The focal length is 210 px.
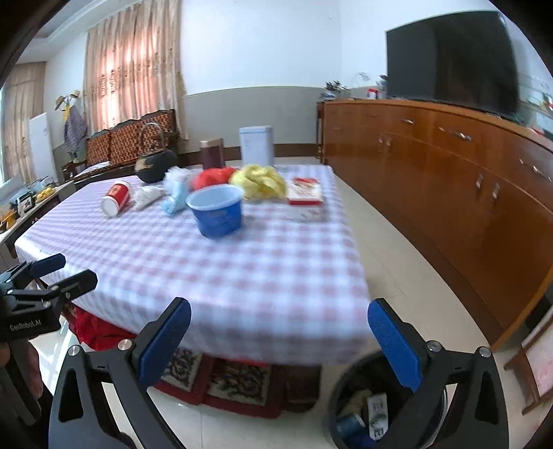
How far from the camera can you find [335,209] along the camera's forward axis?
0.350m

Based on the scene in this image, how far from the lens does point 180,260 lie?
0.246 m

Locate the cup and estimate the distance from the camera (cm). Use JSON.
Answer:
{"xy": [116, 199], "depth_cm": 37.2}

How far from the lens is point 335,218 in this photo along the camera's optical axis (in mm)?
324

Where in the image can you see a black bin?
[366,404]

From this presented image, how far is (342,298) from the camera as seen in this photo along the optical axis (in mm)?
189

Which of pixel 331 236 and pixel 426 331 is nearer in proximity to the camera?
pixel 331 236

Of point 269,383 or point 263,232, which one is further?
point 269,383

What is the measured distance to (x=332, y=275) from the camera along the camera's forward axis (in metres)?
0.218

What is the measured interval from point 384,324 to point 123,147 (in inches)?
124.30

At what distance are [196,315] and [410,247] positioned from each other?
1.143m

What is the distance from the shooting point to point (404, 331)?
74 mm

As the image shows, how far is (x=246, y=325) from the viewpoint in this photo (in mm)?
180

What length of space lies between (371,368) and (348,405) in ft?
0.397

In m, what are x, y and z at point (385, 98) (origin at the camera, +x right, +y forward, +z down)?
(0.899, 1.328, -1.172)

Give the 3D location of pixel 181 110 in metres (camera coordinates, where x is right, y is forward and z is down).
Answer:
(-1.249, 2.167, -1.650)

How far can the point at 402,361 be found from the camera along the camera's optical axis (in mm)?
67

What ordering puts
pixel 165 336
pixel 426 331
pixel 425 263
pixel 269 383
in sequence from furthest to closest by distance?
pixel 425 263 → pixel 426 331 → pixel 269 383 → pixel 165 336

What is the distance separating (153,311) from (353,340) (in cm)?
20.7
